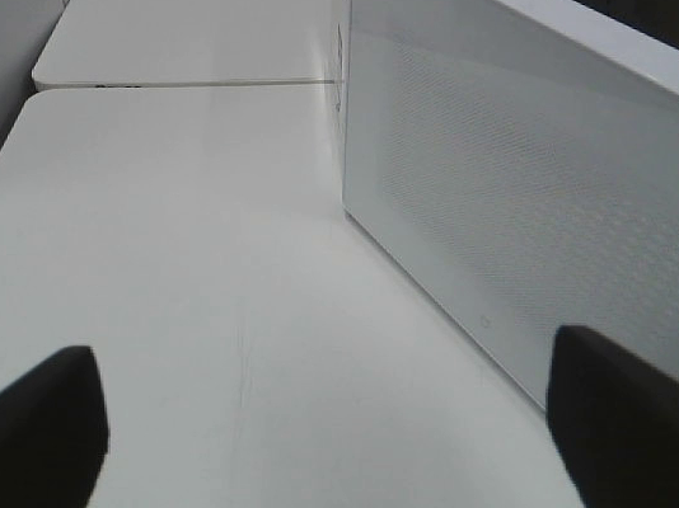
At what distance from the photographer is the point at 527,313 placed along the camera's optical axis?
1.321 feet

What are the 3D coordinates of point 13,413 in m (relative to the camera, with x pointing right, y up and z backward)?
(-0.047, -0.023, -0.092)

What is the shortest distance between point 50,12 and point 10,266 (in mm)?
446

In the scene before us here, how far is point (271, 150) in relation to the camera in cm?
64.2

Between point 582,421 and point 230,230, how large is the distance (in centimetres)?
47.4

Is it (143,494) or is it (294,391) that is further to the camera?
(294,391)

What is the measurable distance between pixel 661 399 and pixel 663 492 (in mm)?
12

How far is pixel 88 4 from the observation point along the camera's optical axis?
866mm

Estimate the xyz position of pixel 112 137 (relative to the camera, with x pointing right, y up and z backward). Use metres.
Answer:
(-0.240, 0.123, -0.657)

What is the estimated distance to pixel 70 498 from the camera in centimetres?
10.7

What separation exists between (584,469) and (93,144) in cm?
63.2

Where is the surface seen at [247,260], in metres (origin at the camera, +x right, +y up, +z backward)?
(-0.079, -0.006, -0.534)

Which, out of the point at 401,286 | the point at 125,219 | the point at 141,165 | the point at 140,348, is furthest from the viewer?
the point at 141,165

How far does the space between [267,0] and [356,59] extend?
0.494 m

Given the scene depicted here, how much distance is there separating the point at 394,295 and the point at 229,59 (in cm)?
41.9

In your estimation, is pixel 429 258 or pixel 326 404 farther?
pixel 429 258

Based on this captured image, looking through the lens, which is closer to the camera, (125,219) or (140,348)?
(140,348)

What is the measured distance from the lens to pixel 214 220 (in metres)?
0.570

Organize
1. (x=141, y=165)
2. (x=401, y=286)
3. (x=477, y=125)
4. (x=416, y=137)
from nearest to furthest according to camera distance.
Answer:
(x=477, y=125), (x=416, y=137), (x=401, y=286), (x=141, y=165)

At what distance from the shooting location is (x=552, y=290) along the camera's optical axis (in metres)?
0.373

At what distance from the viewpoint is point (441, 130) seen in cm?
40.0

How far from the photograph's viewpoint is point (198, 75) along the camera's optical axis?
74.3 cm

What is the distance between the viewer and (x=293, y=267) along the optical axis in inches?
20.87
